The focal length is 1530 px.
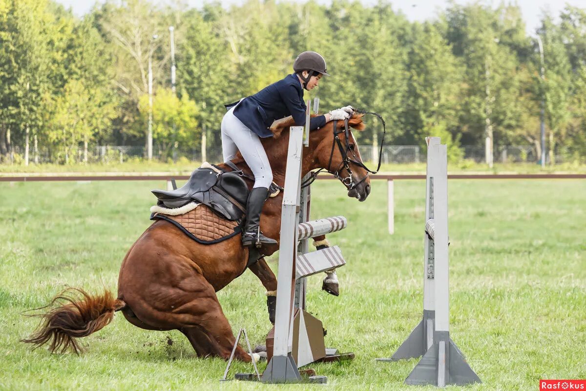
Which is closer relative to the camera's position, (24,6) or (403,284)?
(403,284)

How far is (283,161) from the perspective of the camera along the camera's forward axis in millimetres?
12125

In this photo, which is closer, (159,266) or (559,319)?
(159,266)

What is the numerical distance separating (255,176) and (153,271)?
1260 mm

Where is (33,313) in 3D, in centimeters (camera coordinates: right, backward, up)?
(-259, -1527, -118)

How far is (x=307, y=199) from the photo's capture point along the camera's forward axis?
1241cm

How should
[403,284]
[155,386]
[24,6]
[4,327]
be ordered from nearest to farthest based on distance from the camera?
1. [155,386]
2. [4,327]
3. [403,284]
4. [24,6]

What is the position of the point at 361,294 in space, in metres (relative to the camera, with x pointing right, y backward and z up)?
(0.82, -18.37, -1.19)

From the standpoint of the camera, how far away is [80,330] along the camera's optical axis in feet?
35.8

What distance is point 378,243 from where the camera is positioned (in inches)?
1166

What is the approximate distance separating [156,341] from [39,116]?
179 ft

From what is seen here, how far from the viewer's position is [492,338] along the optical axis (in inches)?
552

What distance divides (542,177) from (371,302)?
2838 cm

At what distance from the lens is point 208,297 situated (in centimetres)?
1112

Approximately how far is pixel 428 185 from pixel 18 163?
157ft

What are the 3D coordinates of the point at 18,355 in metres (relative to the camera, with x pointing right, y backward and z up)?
(-1.95, -10.89, -1.14)

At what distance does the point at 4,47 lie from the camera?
61906 millimetres

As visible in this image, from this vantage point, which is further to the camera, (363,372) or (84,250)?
(84,250)

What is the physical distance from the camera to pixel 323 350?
11914 mm

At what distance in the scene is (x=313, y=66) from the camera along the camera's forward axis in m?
11.9

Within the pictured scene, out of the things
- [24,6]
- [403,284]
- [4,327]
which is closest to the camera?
[4,327]

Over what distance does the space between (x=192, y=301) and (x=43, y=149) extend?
188 feet

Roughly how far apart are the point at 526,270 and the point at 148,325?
13.0m
